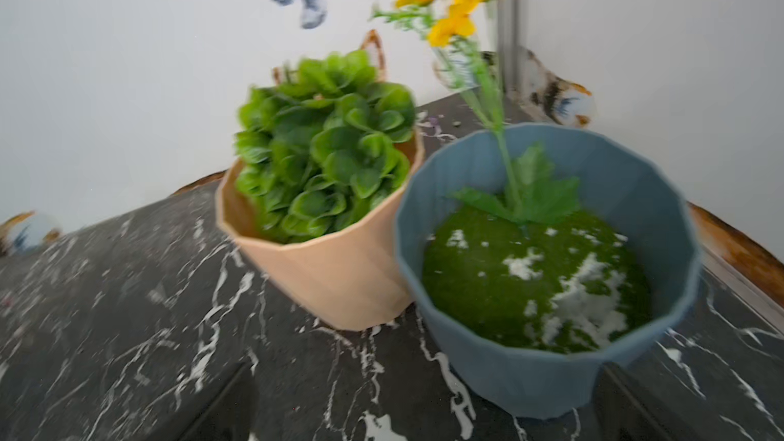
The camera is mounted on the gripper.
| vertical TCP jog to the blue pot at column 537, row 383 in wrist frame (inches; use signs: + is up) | -1.6 |
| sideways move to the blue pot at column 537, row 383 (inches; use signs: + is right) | 1.7 |
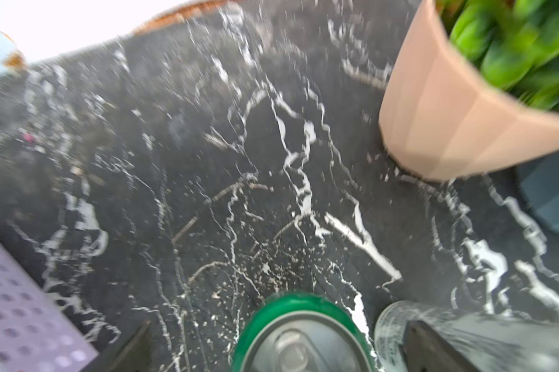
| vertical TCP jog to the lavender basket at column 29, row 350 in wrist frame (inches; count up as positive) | -2.4 |
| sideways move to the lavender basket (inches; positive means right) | -5.8 |
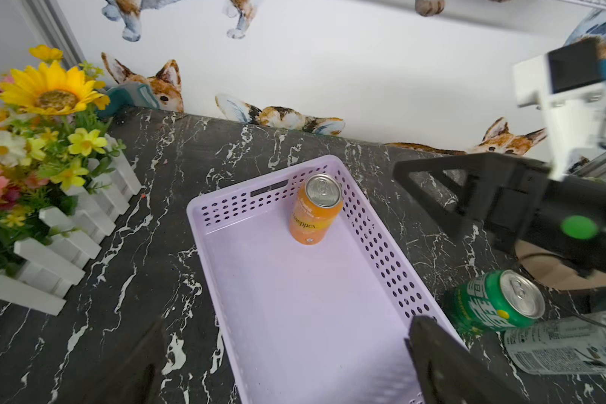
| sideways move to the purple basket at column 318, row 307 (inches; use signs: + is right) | 1.6 |
